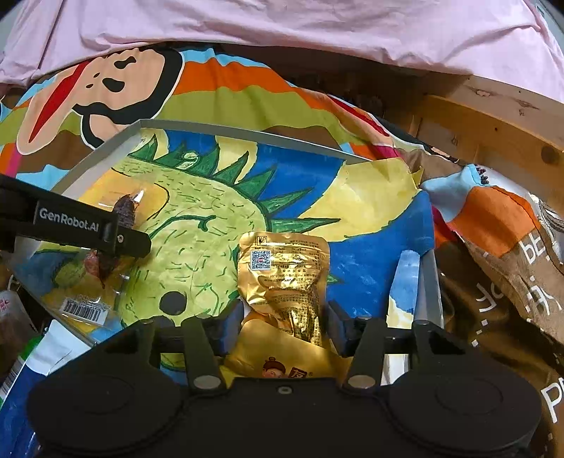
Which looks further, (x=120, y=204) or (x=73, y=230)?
(x=120, y=204)

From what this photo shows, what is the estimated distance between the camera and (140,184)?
25.4 cm

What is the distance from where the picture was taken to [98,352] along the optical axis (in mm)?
57

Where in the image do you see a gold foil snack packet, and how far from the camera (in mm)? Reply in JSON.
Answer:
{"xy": [283, 278], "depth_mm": 148}

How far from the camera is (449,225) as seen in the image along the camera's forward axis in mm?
221

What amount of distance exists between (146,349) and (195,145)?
0.951ft

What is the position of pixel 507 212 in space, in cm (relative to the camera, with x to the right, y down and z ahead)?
(20.3, -2.8, 17.7)

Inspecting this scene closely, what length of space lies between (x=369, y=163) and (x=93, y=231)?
0.259 metres

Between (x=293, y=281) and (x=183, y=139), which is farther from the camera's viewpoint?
(x=183, y=139)

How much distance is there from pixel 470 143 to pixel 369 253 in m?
0.309

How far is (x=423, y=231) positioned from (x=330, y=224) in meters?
0.085

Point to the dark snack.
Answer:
(123, 211)

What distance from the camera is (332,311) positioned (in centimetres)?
12.0

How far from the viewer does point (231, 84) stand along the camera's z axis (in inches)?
13.02

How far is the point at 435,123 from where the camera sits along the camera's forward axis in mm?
409

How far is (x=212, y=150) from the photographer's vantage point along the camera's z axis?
0.298m

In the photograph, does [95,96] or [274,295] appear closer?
[274,295]

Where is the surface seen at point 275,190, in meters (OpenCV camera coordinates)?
(-0.010, -0.054, 0.266)

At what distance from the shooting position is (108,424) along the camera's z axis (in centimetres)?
3.4
